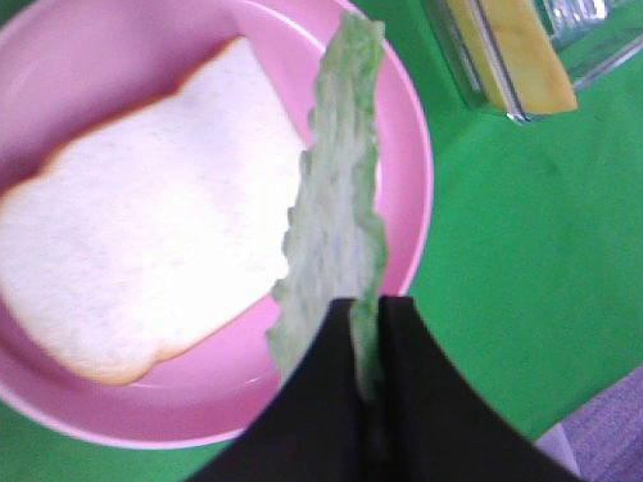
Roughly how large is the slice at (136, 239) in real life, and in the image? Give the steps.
True size ≈ 13.1 cm
Edges: (14, 316), (299, 139)
Size in the image = √((299 - 14)² + (316 - 139)²) = 335 px
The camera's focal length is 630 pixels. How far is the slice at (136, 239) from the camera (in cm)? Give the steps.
Distance = focal length · true size / size in the image = 630 · 13.1 / 335 = 24.6 cm
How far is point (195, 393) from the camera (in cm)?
28.3
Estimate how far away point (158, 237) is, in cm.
25.9
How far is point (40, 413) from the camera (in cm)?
24.1
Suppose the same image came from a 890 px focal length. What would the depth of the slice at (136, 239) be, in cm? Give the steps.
Distance = focal length · true size / size in the image = 890 · 13.1 / 335 = 34.8 cm
